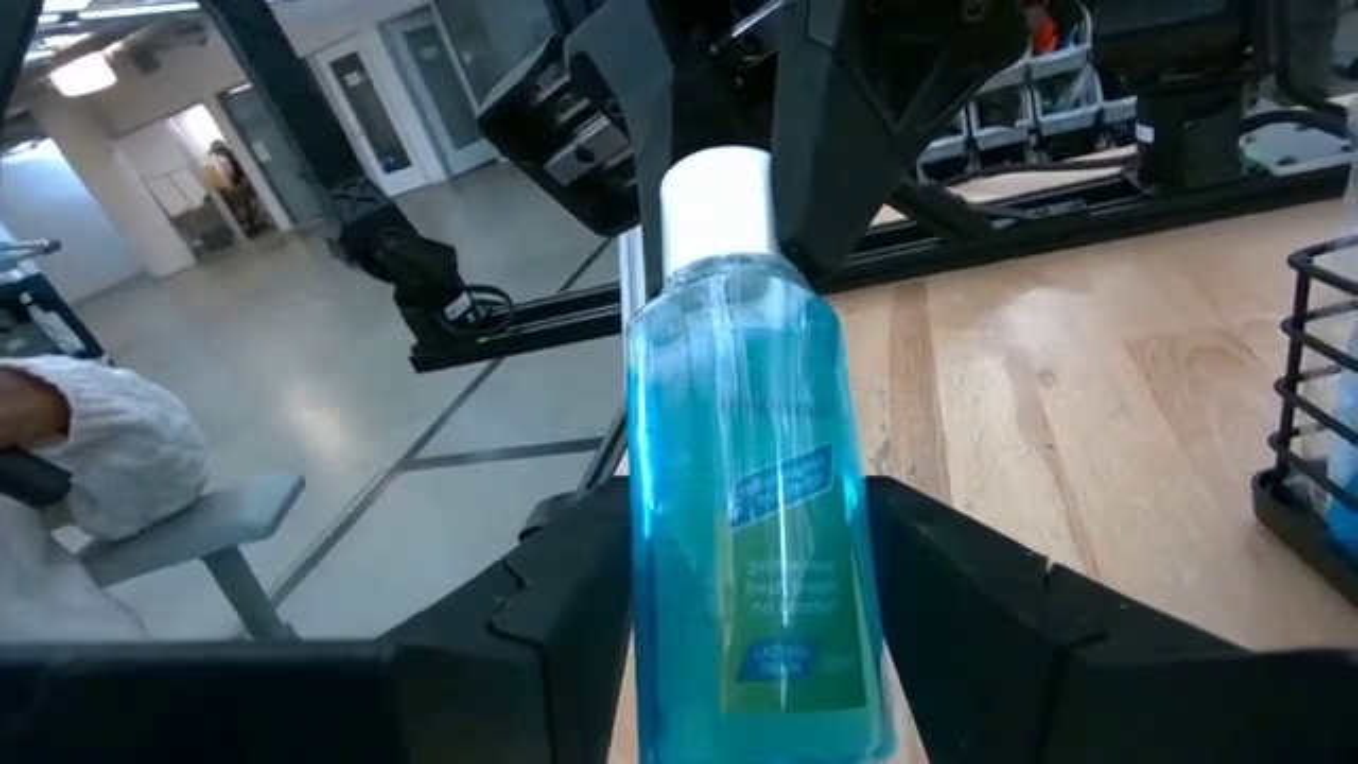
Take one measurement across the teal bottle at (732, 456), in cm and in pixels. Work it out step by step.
Real size: about 3.2 cm
Endpoints: (630, 461), (857, 451)
Size in the image = sqrt((857 - 630)^2 + (461 - 451)^2) = 227 px
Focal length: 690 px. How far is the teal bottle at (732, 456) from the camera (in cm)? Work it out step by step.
Depth = focal length * real size / size in the image = 690 * 3.2 / 227 = 9.7 cm
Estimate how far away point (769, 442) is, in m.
0.091
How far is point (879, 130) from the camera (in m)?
0.118
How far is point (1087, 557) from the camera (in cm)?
25.4
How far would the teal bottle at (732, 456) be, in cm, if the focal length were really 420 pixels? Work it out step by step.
Depth = focal length * real size / size in the image = 420 * 3.2 / 227 = 5.9 cm
